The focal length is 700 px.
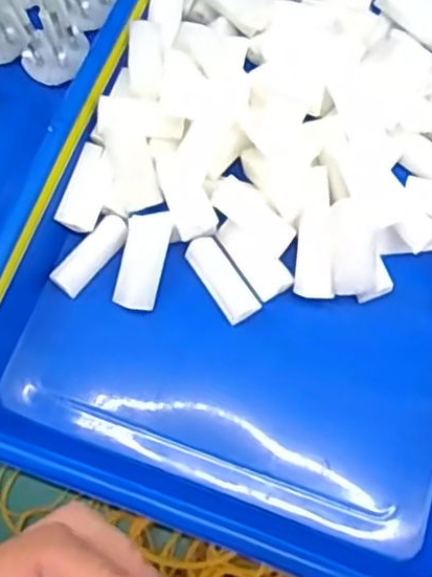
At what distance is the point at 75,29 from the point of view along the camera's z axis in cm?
37.9

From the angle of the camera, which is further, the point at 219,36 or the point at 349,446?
the point at 219,36

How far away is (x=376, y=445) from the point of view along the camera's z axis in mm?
342

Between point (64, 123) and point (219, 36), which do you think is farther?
point (219, 36)

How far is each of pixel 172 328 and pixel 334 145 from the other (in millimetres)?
124

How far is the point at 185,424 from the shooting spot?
34.5cm

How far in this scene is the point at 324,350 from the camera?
1.153 ft

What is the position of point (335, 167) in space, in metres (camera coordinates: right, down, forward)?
(0.060, -0.061, 0.349)

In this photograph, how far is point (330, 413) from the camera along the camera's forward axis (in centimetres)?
34.5

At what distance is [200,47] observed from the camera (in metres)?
0.390

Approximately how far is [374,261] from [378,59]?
11.6cm

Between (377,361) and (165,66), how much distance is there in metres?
0.190

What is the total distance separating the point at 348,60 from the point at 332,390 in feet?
0.580

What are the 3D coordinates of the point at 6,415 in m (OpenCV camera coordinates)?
(-0.098, 0.058, 0.331)

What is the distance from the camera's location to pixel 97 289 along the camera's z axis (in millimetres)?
358

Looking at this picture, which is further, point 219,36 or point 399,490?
point 219,36

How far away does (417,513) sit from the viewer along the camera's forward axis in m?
0.331

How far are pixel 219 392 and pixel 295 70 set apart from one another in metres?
0.176

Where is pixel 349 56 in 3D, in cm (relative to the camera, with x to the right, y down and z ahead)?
(7.4, -12.8, 37.5)

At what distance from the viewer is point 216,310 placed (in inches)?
13.96

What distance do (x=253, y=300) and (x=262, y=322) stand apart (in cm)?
1.2
